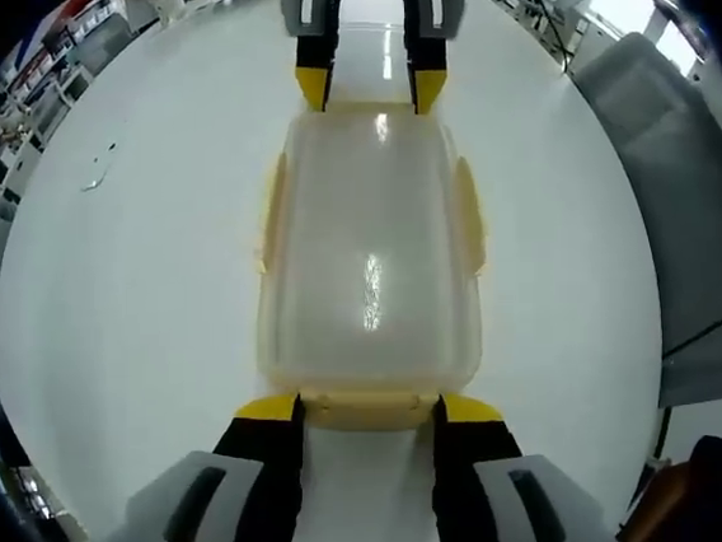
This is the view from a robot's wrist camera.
Check which of the pale yellow end latch at (366,407) and the pale yellow side latch at (275,213) is farther from the camera.
pale yellow side latch
Could you estimate how far the point at (542,360) is from the camera, in cm? Digits only.
12.6
What's the distance between the pale yellow side latch at (275,213) and the pale yellow end latch at (366,407), in cm? Digits only.
11.0
